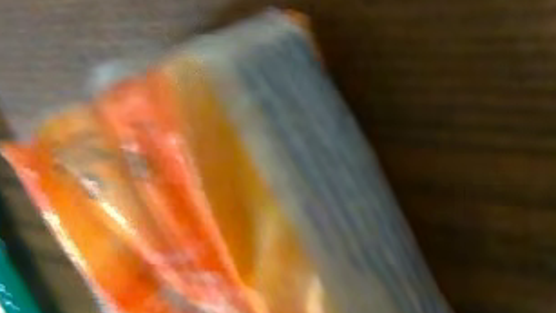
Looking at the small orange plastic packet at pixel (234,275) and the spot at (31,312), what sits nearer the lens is the small orange plastic packet at pixel (234,275).
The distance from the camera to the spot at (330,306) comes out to 73 mm.
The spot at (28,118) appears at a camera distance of 136 mm.
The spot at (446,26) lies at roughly 74 mm from the camera.
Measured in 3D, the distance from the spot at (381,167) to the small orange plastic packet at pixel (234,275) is 28 mm.
